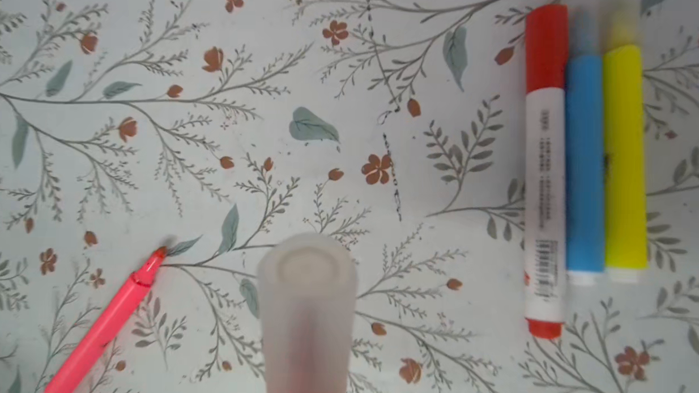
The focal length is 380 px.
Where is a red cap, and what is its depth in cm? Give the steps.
Pixel: (545, 21)
Edge pixels: (547, 5), (547, 87)
Size in the image = 87 - 5 = 82 px
Actual size ≈ 3.7 cm
Distance from the camera = focal length * actual size / size in the image = 380 * 3.7 / 82 = 17.1 cm
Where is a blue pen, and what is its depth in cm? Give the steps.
Pixel: (583, 66)
Edge pixels: (583, 5), (586, 285)
Size in the image = sqrt((586 - 583)^2 + (285 - 5)^2) = 280 px
Actual size ≈ 12.2 cm
Distance from the camera = focal length * actual size / size in the image = 380 * 12.2 / 280 = 16.6 cm
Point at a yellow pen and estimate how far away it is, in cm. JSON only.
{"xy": [625, 156], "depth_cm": 16.6}
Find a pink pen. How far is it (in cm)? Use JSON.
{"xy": [134, 290], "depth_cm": 23.2}
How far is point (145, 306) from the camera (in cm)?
24.3
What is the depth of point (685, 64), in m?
0.174
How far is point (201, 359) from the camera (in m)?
0.228
